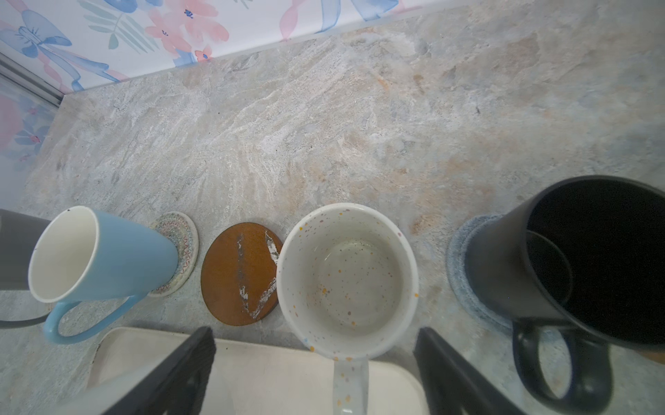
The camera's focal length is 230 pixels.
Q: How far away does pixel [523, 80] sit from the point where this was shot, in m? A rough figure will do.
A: 0.26 m.
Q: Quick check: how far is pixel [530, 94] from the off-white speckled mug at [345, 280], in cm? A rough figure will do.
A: 27 cm.
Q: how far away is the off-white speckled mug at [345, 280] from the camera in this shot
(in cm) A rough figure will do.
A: 23 cm.
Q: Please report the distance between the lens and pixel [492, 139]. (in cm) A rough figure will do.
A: 25 cm.
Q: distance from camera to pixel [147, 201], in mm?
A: 359 mm.
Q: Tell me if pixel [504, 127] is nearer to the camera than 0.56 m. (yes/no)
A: Yes.
